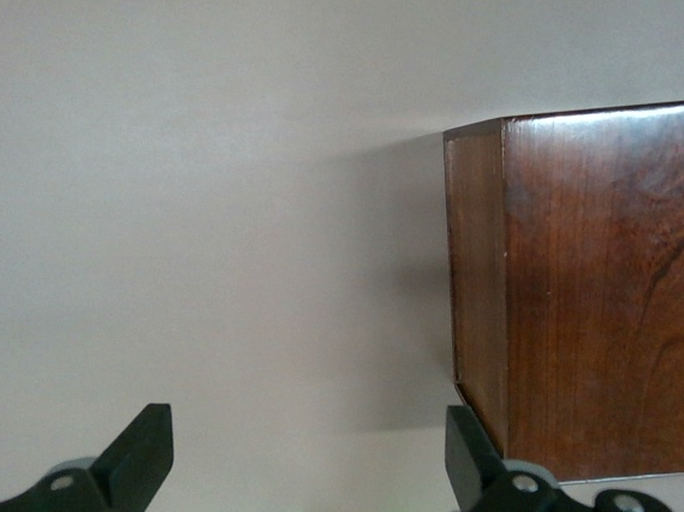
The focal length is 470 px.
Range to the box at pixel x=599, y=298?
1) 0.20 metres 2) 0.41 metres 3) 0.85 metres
2
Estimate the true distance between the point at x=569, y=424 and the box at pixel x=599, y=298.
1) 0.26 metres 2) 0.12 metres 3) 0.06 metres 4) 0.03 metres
2
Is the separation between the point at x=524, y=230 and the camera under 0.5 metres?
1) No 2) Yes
2
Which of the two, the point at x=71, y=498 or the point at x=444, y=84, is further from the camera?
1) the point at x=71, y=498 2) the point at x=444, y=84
2
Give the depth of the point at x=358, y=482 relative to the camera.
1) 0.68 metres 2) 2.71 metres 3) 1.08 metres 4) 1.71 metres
1
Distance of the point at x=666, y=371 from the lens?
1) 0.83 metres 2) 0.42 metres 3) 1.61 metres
2
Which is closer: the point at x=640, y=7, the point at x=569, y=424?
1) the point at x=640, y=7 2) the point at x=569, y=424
2
